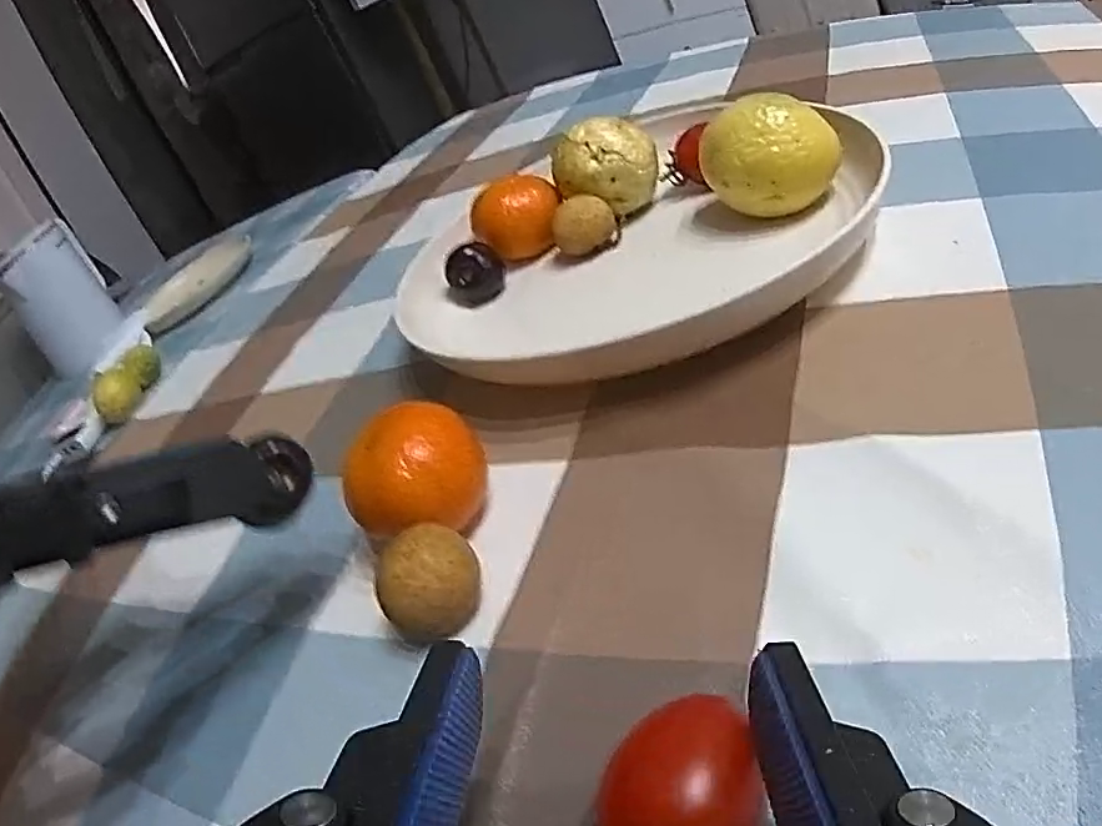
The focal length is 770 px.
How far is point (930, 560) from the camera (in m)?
0.160
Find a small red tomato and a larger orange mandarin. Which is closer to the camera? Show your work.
Small red tomato: pixel (678, 806), depth ≈ 11.4 cm
Larger orange mandarin: pixel (414, 463), depth ≈ 20.4 cm
Comparison: 11.4 < 20.4
Closer to the camera: small red tomato
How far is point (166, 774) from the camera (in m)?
0.193
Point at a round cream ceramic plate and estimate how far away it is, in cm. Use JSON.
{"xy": [220, 260], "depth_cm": 95.0}
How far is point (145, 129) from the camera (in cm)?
229.3
